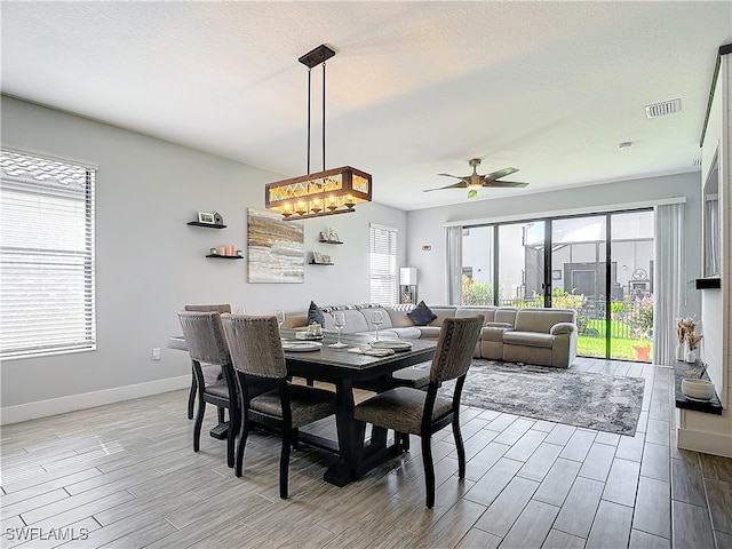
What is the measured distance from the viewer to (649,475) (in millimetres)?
2477

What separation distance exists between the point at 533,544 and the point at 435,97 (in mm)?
3248

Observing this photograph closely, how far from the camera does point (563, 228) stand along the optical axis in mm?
6871

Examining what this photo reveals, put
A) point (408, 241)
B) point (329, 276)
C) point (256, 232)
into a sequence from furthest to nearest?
1. point (408, 241)
2. point (329, 276)
3. point (256, 232)

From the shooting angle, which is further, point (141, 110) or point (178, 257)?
point (178, 257)

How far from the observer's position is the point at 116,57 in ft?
9.21

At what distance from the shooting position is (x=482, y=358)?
251 inches

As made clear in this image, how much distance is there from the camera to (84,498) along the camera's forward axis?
223cm

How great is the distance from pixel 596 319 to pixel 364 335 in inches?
191

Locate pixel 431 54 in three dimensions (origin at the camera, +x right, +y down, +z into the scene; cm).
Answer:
(47, -157, 278)

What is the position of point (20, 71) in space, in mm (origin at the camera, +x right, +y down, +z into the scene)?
(-2669, -1566, 3006)

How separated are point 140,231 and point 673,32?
16.1 feet

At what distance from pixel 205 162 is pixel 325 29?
2.97m

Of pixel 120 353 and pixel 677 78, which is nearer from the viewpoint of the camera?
pixel 677 78

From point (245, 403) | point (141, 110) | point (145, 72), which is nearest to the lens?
point (245, 403)

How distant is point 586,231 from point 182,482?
6.80m

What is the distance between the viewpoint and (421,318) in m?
7.18

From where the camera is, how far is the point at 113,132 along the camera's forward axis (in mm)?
4078

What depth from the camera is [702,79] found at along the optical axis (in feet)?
10.2

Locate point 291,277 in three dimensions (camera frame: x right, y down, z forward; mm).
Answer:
(-1135, 43, 5906)

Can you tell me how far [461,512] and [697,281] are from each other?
2766mm

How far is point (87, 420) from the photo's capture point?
3500mm

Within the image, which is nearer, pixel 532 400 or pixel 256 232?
pixel 532 400
